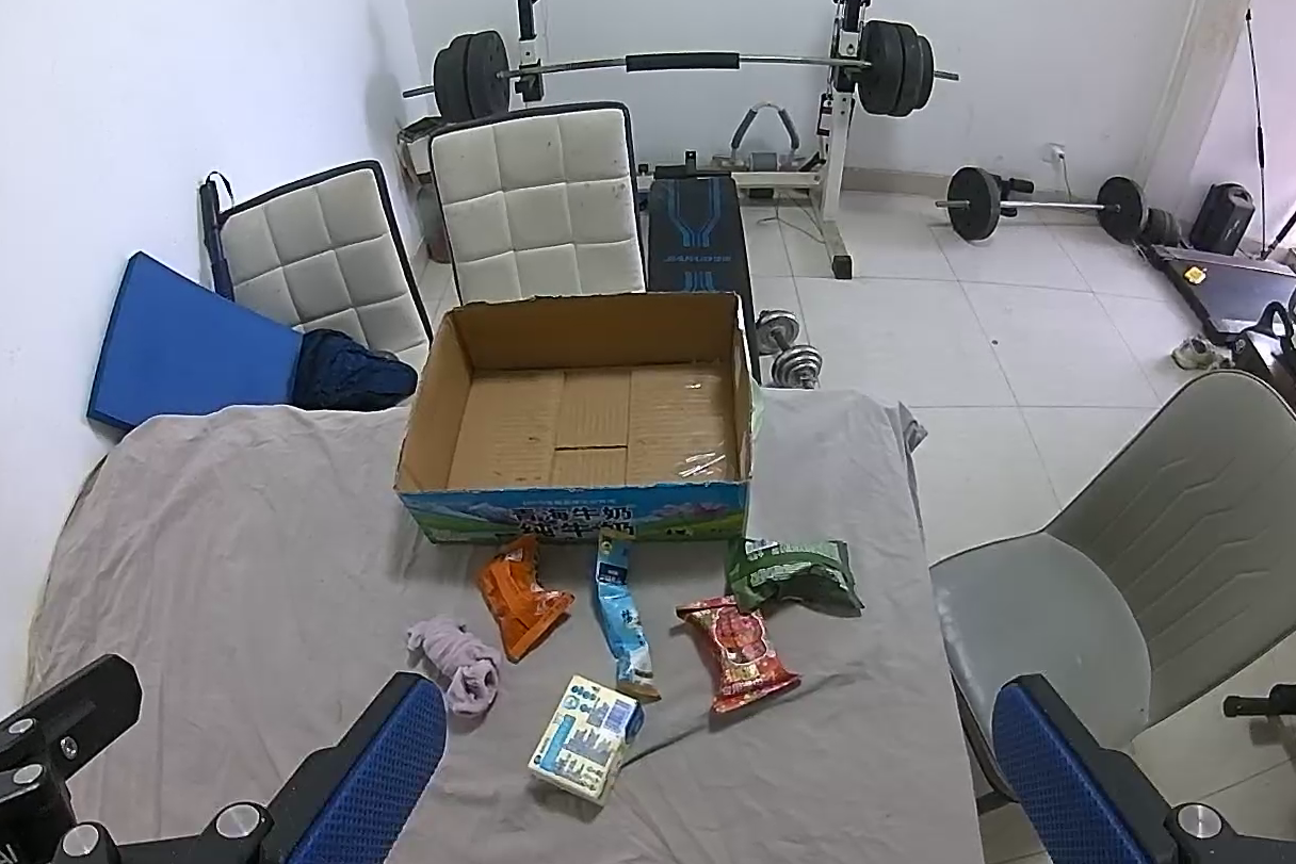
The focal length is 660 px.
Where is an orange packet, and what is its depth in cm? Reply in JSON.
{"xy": [519, 599], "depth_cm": 57.0}
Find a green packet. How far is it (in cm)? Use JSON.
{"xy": [789, 572], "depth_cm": 58.6}
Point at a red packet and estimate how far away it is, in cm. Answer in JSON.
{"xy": [738, 654], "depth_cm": 56.5}
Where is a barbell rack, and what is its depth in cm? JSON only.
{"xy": [682, 62], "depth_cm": 157.7}
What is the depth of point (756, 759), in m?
0.52
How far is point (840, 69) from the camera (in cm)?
165.7
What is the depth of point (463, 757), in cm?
50.4
